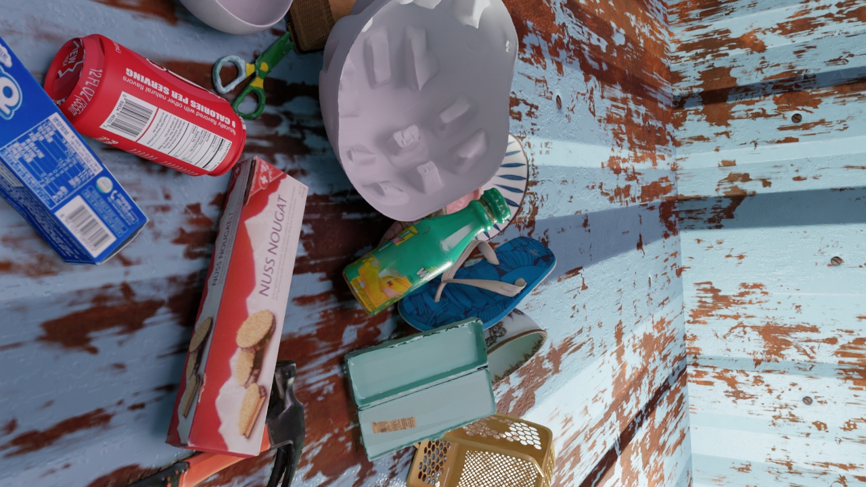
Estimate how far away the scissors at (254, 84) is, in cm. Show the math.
Opposite edges: (211, 79), (293, 47)
Physical span parallel to the image plane ≈ 9.1 cm
Apparent span = √((293 - 211)² + (79 - 47)²) = 88 px
Focal length ≈ 620 px
Depth = focal length × physical span / apparent span = 620 × 9.1 / 88 = 64.1 cm
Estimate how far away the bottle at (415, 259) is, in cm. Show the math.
Opposite edges: (354, 294), (505, 198)
Physical span parallel to the image plane ≈ 21.4 cm
Apparent span = √((505 - 354)² + (294 - 198)²) = 179 px
Depth = focal length × physical span / apparent span = 620 × 21.4 / 179 = 74.1 cm
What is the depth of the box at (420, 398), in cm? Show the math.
Opposite edges: (356, 408), (489, 371)
Physical span parallel to the image plane ≈ 17.4 cm
Apparent span = √((489 - 356)² + (408 - 371)²) = 138 px
Depth = focal length × physical span / apparent span = 620 × 17.4 / 138 = 78.2 cm
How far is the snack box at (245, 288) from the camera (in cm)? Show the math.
Opposite edges: (272, 164), (207, 451)
Physical span parallel to the image plane ≈ 27.5 cm
Apparent span = √((272 - 207)² + (451 - 164)²) = 294 px
Depth = focal length × physical span / apparent span = 620 × 27.5 / 294 = 58.0 cm
